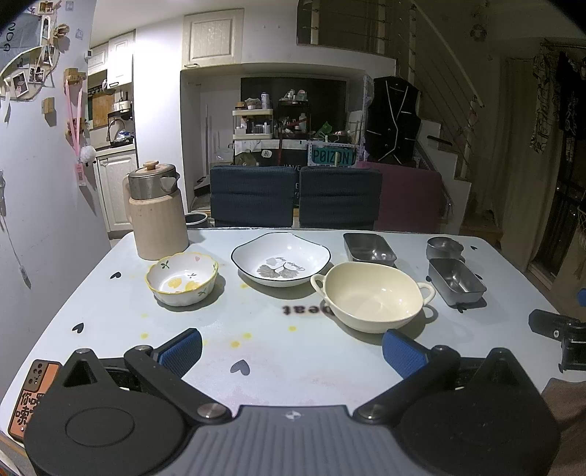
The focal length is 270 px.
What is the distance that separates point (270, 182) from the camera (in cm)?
108.5

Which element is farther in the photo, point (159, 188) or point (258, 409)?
point (159, 188)

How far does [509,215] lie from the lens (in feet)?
7.097

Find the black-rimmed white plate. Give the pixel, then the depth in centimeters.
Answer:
(281, 259), 64.5 centimeters

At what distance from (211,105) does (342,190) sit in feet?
5.983

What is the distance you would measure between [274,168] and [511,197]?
2554 millimetres

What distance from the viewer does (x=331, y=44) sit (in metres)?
1.565

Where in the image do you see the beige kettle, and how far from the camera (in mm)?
(157, 212), 567 mm

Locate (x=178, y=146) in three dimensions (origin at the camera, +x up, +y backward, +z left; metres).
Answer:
(0.996, -1.929, 0.925)

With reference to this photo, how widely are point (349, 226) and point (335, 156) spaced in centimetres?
104.1

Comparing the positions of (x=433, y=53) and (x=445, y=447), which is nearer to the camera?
(x=445, y=447)

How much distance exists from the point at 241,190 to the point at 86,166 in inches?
29.02

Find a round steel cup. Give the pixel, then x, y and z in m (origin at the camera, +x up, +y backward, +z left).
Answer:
(444,247), at (0.059, -0.662, -0.408)

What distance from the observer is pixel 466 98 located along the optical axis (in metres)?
1.701

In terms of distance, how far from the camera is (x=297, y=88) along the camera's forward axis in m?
2.058

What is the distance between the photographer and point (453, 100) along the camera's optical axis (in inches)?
67.79

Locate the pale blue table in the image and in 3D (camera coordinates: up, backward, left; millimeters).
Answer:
(110, 311), at (-83, -457, 365)

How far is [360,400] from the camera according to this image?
331 mm

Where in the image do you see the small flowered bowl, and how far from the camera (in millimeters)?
(182,278), 545 millimeters

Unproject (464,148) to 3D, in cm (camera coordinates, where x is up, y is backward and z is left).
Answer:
(109.3, -193.7, -154.6)

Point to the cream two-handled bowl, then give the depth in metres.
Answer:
(371, 294), 0.523 metres

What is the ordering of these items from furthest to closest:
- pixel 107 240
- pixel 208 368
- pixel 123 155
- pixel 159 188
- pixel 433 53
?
1. pixel 123 155
2. pixel 433 53
3. pixel 107 240
4. pixel 159 188
5. pixel 208 368

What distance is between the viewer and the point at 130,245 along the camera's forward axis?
0.693m
